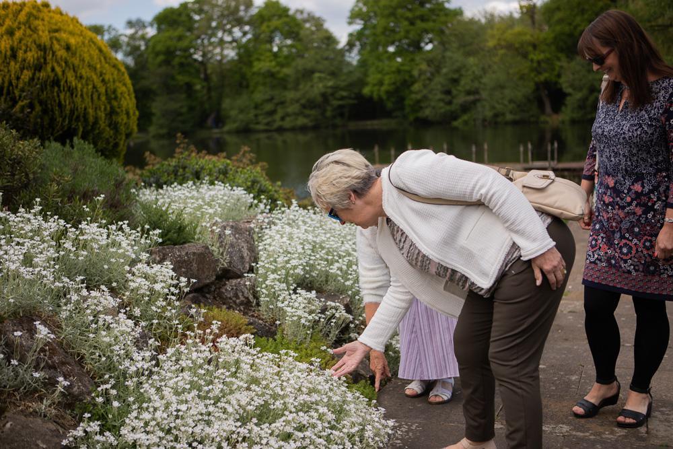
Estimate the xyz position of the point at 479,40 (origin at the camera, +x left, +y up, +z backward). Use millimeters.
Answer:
(-11919, 15369, -56188)

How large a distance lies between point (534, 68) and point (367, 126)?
18.8m

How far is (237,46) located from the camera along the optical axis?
210ft

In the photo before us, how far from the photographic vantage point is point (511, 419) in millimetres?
2756

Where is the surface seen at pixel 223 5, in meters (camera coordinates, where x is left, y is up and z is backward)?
(10.42, 20.16, -61.94)

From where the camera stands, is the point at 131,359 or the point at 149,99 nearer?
the point at 131,359

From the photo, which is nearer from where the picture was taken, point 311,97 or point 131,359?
point 131,359

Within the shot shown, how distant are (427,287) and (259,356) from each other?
4.00 feet

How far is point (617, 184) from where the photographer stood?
356 centimetres

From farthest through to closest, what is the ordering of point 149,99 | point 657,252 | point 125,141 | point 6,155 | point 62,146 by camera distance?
1. point 149,99
2. point 125,141
3. point 62,146
4. point 6,155
5. point 657,252

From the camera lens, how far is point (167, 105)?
57.1 metres

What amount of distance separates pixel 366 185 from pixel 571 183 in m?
0.89

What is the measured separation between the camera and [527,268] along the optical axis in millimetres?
2670

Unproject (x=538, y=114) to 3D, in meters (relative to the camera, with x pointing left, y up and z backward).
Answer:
(-14.83, 8.12, -49.59)

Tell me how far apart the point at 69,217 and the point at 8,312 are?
172 cm

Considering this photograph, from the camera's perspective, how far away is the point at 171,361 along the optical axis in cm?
343

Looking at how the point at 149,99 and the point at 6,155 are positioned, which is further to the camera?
the point at 149,99

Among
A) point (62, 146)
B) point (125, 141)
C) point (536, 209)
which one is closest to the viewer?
point (536, 209)

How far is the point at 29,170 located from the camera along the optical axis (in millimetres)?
4875

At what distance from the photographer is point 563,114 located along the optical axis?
46000 mm

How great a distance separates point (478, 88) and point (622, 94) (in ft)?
163

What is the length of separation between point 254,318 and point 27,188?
75.2 inches

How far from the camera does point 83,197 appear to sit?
16.9ft
